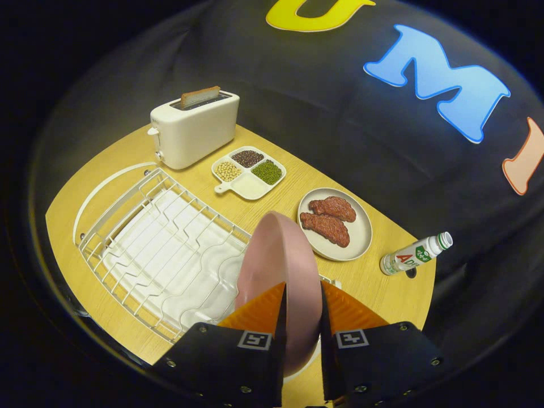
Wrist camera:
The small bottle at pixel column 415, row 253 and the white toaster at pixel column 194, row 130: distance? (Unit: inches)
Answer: It comes to 21.9 inches.
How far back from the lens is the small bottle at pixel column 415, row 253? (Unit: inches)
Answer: Maybe 10.9 inches.
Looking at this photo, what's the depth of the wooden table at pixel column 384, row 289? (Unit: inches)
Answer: Roughly 12.9 inches from the viewpoint.
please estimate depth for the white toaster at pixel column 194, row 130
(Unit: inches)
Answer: Looks like 14.2 inches.
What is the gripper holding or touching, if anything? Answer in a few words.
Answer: A pink dish
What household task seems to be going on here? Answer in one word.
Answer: Dishes
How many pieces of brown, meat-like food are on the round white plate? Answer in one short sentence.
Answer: There are two pieces on the plate.
